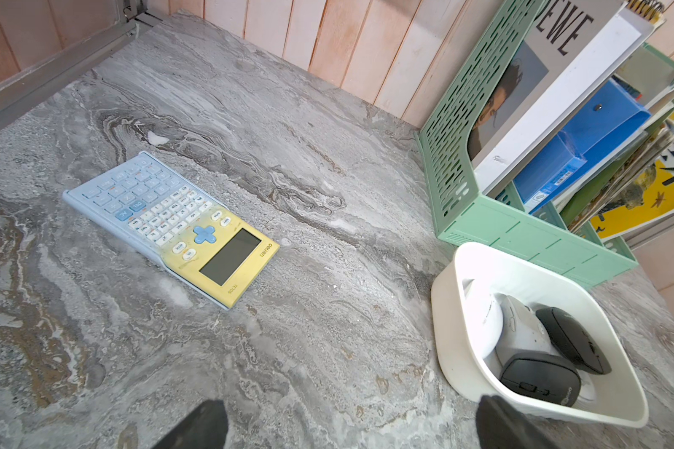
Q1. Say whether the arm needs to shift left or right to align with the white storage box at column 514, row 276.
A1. right

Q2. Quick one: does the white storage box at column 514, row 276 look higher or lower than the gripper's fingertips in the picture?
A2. higher

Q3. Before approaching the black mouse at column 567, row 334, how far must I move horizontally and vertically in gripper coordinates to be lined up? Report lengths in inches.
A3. right 10.2 inches, down 6.1 inches

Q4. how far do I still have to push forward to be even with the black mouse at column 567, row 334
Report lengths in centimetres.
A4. ~19.6 centimetres

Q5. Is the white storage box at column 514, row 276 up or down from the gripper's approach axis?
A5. down

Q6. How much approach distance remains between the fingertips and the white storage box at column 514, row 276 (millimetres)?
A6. ~248 millimetres

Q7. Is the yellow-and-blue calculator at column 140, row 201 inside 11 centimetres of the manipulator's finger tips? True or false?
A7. false

